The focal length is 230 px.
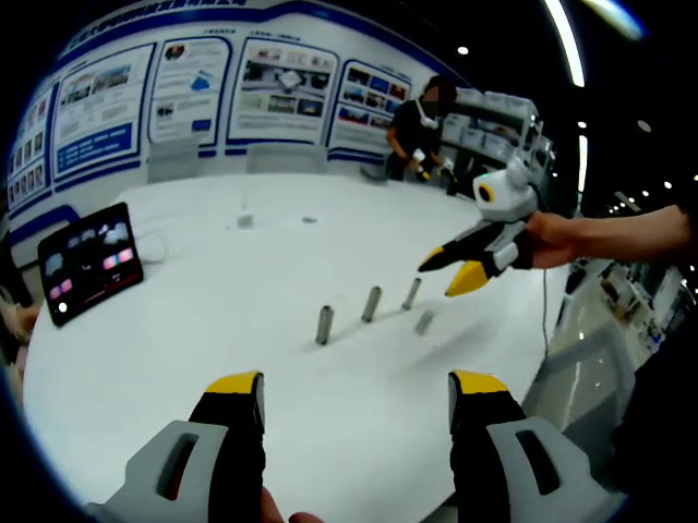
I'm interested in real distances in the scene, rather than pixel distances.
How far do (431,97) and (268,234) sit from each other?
4.840ft

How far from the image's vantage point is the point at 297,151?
1027 mm

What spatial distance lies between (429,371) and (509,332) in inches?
8.60

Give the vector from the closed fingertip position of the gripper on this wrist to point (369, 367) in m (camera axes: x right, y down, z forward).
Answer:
(0.016, 0.062, 0.143)

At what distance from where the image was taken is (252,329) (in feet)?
0.879

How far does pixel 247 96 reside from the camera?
1.436m

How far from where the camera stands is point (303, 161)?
3.518 feet

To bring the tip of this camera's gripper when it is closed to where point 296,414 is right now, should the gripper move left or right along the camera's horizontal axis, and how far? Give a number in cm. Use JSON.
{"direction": "left", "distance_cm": 5.9}

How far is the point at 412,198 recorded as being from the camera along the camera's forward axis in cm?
107.6

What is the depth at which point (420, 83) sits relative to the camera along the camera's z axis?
2.148 metres

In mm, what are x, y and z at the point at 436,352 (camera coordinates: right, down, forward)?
(118, 121, 296)

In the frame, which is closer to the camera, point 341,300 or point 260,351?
point 260,351

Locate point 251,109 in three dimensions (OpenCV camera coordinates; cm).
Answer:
(-88.5, -137.7, 153.7)

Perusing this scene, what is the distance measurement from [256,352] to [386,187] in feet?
3.572

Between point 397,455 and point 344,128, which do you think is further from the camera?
point 344,128

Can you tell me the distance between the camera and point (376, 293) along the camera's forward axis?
0.297 meters

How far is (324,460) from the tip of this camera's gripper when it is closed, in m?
0.127

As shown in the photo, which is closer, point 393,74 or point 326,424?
point 326,424

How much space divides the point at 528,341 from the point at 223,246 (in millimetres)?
629

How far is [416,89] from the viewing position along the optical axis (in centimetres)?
218.6

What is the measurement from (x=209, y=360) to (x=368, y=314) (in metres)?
0.214

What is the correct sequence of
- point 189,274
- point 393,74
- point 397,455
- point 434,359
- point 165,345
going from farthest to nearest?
point 393,74 → point 189,274 → point 434,359 → point 165,345 → point 397,455

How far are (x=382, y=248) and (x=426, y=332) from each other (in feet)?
0.825

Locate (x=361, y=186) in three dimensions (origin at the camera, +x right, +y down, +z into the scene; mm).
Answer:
(41, -375, 1037)

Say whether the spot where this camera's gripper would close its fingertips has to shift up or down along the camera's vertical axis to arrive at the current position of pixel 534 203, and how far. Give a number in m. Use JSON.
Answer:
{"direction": "up", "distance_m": 0.140}

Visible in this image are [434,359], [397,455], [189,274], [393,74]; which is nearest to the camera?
[397,455]

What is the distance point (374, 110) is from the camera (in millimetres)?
2148
